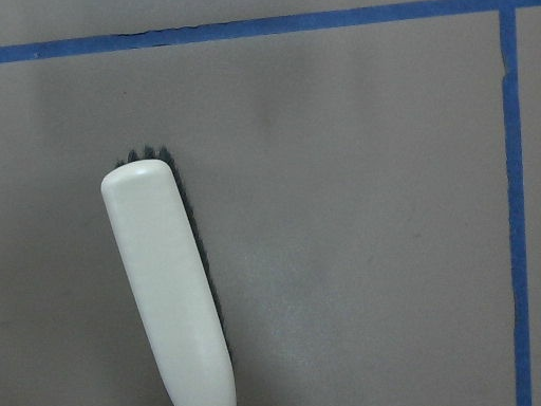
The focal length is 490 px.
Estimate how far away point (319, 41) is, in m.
0.297
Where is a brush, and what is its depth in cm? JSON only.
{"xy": [159, 242], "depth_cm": 25.4}
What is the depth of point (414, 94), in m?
0.299
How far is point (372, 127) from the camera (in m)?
0.301
